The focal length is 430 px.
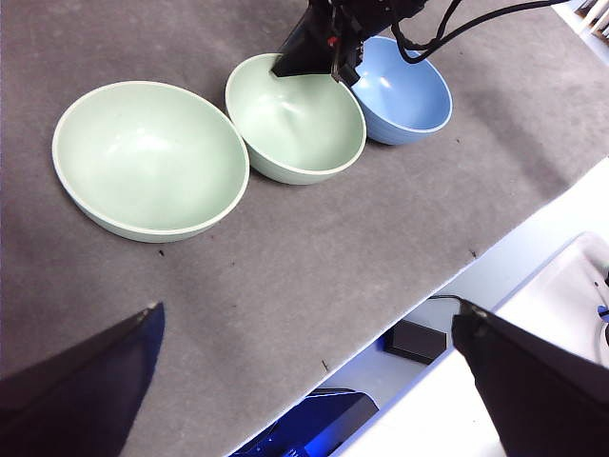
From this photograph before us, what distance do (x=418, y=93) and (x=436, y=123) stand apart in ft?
0.215

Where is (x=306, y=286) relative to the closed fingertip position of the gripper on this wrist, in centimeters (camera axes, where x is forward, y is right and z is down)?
(24.4, -0.4, 2.3)

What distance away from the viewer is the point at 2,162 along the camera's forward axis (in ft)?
1.080

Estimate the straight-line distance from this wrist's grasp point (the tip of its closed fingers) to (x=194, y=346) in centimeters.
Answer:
21.4

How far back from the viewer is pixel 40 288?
29.9 cm

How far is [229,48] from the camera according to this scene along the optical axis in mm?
480

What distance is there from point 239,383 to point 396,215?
0.236 metres

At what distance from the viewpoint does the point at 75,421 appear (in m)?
0.088

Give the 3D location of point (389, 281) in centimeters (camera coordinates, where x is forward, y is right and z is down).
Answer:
(41.2, 7.5, 5.0)

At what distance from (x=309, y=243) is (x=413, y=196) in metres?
0.149

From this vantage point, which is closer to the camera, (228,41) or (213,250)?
(213,250)

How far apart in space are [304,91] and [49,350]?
0.328 metres

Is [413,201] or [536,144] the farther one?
[536,144]

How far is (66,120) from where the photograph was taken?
1.045 feet

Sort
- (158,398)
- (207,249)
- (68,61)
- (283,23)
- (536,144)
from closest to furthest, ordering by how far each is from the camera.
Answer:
(158,398) < (207,249) < (68,61) < (283,23) < (536,144)

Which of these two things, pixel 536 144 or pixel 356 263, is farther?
pixel 536 144

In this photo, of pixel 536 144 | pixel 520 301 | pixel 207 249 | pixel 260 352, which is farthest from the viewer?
pixel 536 144

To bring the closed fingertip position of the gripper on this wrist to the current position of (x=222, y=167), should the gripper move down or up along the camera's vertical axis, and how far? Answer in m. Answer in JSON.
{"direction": "up", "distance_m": 0.080}

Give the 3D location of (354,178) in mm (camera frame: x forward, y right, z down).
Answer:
(460, 46, -54)

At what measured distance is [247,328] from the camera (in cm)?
34.0

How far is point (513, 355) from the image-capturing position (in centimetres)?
10.1

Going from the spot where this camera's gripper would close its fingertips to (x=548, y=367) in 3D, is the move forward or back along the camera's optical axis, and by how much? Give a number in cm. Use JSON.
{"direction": "back", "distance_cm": 4.3}

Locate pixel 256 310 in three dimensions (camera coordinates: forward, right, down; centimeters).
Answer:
(35.0, -4.5, 6.6)

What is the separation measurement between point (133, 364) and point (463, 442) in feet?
1.123

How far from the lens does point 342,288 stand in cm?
38.9

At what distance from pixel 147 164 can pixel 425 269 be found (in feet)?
0.921

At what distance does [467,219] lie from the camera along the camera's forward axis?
0.495 meters
